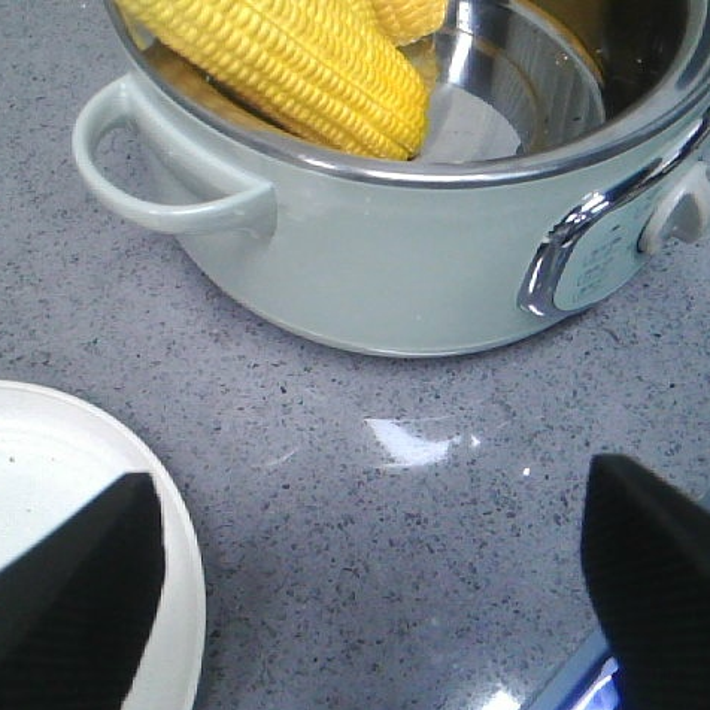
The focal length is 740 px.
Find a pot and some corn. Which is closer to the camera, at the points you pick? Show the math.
Pot: at (558, 170), depth ≈ 23.0 cm
Corn: at (309, 63), depth ≈ 25.9 cm
Depths: 23.0 < 25.9
Closer: pot
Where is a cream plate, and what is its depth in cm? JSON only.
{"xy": [8, 455], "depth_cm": 30.2}
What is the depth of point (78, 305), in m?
0.352
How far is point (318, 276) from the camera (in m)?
0.271
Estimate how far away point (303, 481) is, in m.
0.315
